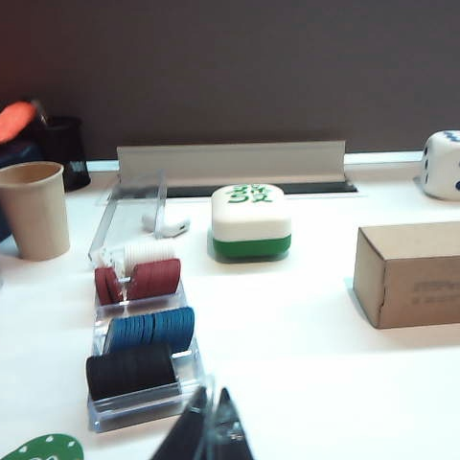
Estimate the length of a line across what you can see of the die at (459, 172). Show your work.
Physical size ≈ 10.1 cm
Endpoints: (459, 130), (459, 200)
Size in the image = 200 − 130 = 70 px
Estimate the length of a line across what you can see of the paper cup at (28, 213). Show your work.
Physical size ≈ 10.9 cm
Endpoints: (23, 163), (33, 260)
Size in the image = √((33 − 23)² + (260 − 163)²) = 98 px
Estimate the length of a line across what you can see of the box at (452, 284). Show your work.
Physical size ≈ 9.0 cm
Endpoints: (449, 222), (455, 323)
Size in the image = √((455 − 449)² + (323 − 222)²) = 101 px
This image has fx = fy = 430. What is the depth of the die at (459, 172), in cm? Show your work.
Depth = focal length × physical size ÷ size in the image = 430 × 10.1 ÷ 70 = 62.0 cm
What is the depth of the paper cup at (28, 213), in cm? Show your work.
Depth = focal length × physical size ÷ size in the image = 430 × 10.9 ÷ 98 = 47.8 cm
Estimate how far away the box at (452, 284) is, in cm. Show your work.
Depth = focal length × physical size ÷ size in the image = 430 × 9.0 ÷ 101 = 38.3 cm
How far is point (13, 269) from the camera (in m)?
0.47
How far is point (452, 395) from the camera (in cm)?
30.4
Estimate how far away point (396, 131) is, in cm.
74.1
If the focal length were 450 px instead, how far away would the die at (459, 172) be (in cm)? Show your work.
Depth = focal length × physical size ÷ size in the image = 450 × 10.1 ÷ 70 = 64.9 cm
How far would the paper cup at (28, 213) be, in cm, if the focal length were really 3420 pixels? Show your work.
Depth = focal length × physical size ÷ size in the image = 3420 × 10.9 ÷ 98 = 380.4 cm
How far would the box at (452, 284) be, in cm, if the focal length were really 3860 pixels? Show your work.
Depth = focal length × physical size ÷ size in the image = 3860 × 9.0 ÷ 101 = 344.0 cm
